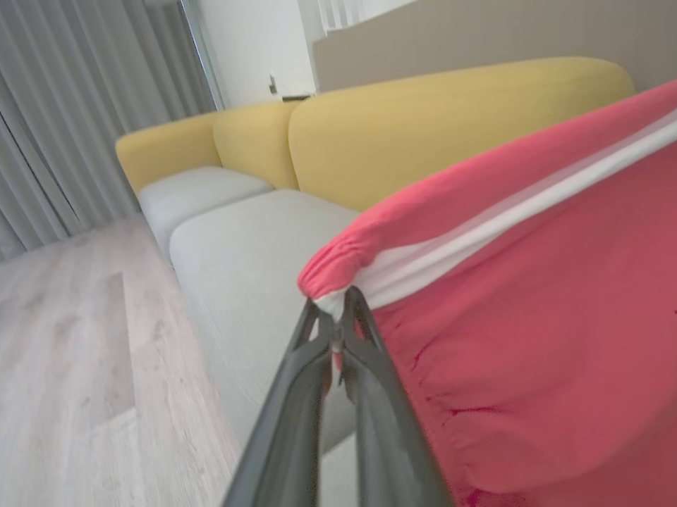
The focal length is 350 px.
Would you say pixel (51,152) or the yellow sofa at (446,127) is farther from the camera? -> pixel (51,152)
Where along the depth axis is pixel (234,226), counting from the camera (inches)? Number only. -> 44.3
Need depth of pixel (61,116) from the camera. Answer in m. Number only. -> 2.599
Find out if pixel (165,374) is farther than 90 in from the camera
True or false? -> false
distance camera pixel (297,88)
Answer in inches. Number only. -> 72.3
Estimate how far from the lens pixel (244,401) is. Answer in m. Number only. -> 0.519
